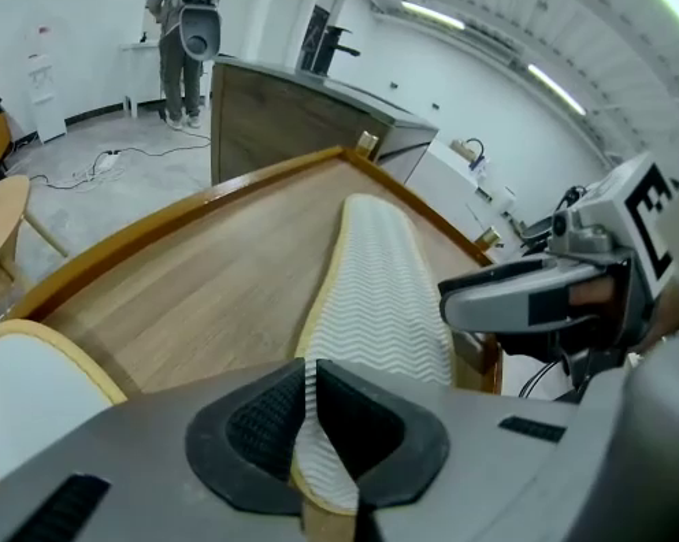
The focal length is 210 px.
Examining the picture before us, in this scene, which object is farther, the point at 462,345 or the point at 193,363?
the point at 462,345

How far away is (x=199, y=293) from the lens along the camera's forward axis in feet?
0.344

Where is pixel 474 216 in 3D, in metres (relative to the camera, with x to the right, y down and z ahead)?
(2.013, -0.773, 2.795)

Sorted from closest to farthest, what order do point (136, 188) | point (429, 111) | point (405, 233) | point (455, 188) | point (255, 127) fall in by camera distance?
point (405, 233)
point (255, 127)
point (136, 188)
point (455, 188)
point (429, 111)

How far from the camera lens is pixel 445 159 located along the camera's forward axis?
1.422 metres

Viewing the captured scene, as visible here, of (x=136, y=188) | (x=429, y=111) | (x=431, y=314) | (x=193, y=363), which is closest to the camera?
(x=193, y=363)

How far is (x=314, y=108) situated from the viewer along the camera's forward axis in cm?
29.5

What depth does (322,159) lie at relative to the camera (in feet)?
0.781

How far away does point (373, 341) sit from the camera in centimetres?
13.4

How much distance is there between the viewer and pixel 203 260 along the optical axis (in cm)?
11.5

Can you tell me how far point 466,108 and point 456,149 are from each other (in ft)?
3.286

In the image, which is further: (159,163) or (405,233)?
(159,163)

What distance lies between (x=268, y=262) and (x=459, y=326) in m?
0.136

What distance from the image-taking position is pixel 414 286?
166mm

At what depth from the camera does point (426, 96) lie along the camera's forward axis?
3.496 m

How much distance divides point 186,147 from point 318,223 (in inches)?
71.05

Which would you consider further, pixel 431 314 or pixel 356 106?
pixel 356 106

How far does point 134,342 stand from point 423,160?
1.726 m

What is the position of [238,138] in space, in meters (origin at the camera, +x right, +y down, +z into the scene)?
(-0.240, -0.327, 0.413)

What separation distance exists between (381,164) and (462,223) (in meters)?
2.475

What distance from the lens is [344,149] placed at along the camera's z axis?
0.903ft

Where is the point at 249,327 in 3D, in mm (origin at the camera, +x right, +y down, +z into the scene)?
(-52, 34, 111)

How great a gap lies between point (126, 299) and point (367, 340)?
14.8cm
